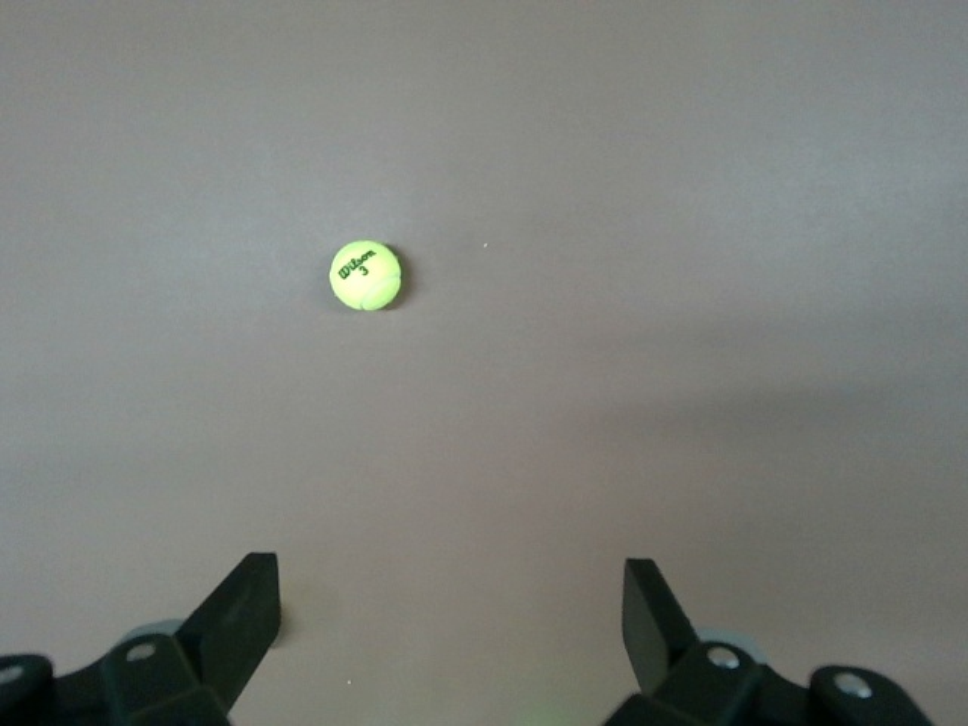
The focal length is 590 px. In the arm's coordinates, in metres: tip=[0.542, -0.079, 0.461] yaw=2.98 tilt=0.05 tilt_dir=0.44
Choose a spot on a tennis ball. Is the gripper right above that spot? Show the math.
Tennis ball: at (365, 273)
Where the gripper would land: (496, 377)
Error right in the picture ≈ -0.120 m
Error up in the picture ≈ 0.110 m
Picture right, in the arm's axes = (cos(yaw), sin(yaw)) = (cos(2.98), sin(2.98)) = (-0.987, 0.161)
Picture up, in the arm's axes = (-sin(yaw), cos(yaw)) = (-0.161, -0.987)
Move = error right × picture right + error up × picture up = -0.120 × (-0.987, 0.161) + 0.110 × (-0.161, -0.987) = (0.101, -0.128) m
Target = tip + move = (0.542, -0.079) + (0.101, -0.128) = (0.643, -0.207) m
Length of the move = √(0.101² + (-0.128)²) = 0.163 m
Lined up (within 0.02 m)? 0.163 ≥ 0.02, so no
